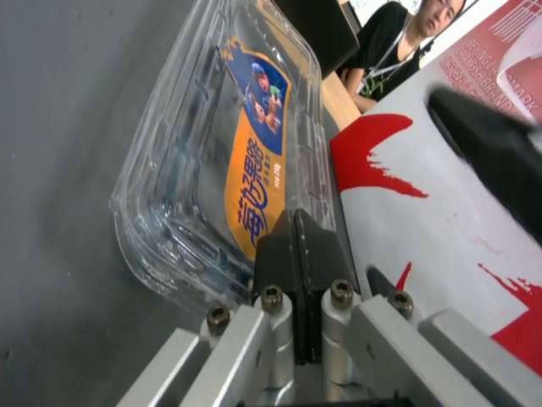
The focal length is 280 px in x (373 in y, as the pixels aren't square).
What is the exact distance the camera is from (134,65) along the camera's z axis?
14.3cm

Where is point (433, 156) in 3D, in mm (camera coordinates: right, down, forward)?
(149, -34, 250)

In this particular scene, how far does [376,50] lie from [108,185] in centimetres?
182.0

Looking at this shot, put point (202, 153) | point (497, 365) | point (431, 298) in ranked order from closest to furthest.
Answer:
point (497, 365) < point (202, 153) < point (431, 298)

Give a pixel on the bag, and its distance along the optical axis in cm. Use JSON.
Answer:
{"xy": [429, 227], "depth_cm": 23.3}

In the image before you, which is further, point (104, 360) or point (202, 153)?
point (202, 153)

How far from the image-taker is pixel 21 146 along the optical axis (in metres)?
0.090

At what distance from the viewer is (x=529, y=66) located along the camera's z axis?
214 millimetres

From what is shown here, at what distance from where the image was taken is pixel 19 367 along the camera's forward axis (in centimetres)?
7.2

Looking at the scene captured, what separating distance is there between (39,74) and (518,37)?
1.106ft

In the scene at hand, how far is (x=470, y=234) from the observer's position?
0.209m

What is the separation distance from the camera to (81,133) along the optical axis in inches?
4.24

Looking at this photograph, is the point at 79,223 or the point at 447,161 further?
the point at 447,161

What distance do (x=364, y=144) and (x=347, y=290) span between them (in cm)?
24.8

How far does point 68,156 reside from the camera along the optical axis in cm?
10.0

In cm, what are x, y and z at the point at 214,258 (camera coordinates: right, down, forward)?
(-2.6, 1.9, 13.3)

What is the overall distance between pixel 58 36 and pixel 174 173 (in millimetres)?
62

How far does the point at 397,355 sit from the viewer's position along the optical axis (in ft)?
0.233
